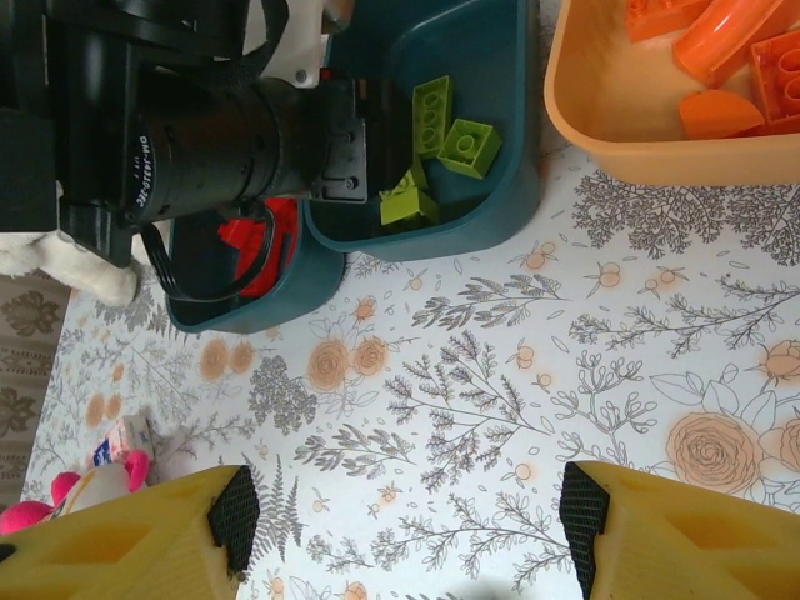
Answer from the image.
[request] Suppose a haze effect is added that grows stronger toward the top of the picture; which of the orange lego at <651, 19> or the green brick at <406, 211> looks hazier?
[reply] the orange lego
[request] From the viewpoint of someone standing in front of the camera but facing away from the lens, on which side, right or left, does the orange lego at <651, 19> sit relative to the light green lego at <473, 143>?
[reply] right
